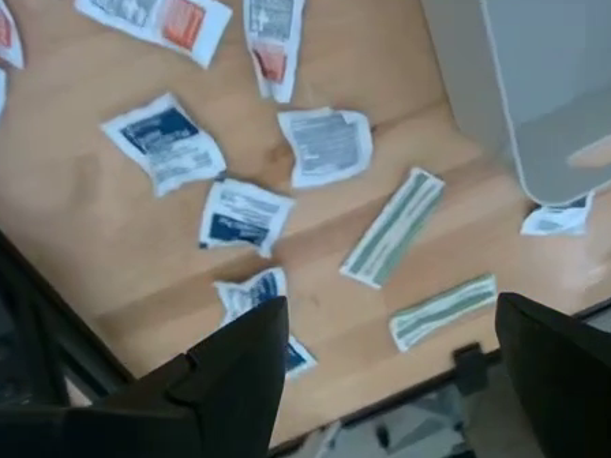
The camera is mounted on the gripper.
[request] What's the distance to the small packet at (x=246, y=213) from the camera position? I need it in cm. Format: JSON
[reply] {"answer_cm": 26.2}
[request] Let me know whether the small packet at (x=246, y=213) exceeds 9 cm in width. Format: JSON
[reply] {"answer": false}
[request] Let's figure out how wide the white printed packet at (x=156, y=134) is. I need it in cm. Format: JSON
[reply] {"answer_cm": 4.5}
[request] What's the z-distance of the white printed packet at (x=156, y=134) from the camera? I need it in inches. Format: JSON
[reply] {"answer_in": 9.0}
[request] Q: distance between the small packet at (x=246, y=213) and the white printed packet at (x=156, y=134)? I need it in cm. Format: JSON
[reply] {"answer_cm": 6.5}
